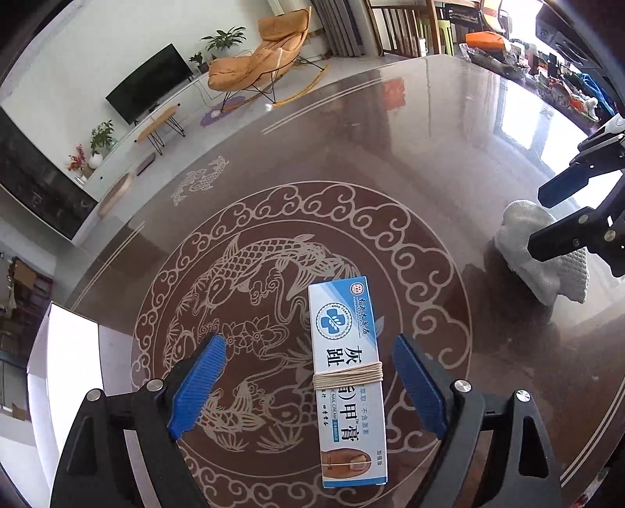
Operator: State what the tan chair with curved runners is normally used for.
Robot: sitting and rocking
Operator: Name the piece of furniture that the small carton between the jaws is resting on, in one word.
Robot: table
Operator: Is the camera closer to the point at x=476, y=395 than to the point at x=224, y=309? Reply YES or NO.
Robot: YES
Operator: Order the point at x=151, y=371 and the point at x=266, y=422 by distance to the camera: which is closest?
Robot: the point at x=266, y=422
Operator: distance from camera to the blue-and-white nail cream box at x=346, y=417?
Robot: 5 inches
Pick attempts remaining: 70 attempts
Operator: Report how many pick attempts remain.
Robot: There are 70 pick attempts remaining.
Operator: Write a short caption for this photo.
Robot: Gripper reaching for a small carton
